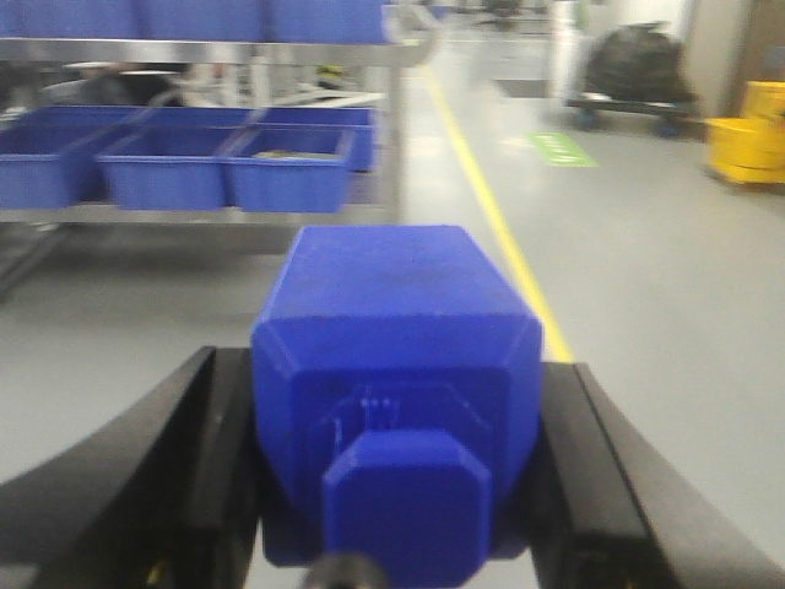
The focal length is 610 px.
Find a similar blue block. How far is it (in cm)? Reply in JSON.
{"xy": [396, 346], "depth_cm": 8.7}
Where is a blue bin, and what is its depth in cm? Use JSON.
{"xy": [276, 183], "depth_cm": 180.3}
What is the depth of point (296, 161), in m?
1.731
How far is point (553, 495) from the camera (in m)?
0.083
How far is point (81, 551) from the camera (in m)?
0.061
